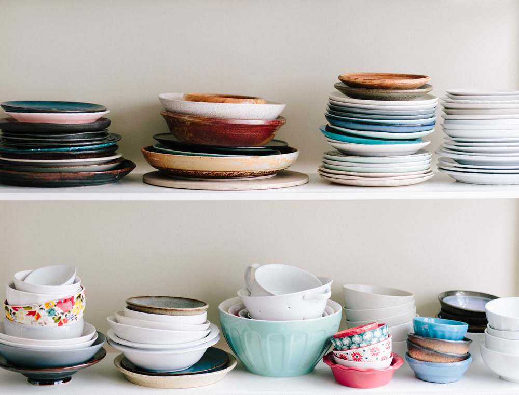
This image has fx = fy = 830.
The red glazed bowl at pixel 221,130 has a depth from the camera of 1.73 metres.
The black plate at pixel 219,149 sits 1.73 metres from the camera.
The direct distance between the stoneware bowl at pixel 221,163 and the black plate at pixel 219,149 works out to 0.03 metres.
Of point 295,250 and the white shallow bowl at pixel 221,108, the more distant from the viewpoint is point 295,250.
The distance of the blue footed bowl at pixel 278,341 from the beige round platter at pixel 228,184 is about 0.35 metres.
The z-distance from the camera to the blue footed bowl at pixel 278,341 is 1.78 metres.
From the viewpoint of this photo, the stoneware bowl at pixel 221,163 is 1.71 metres away.
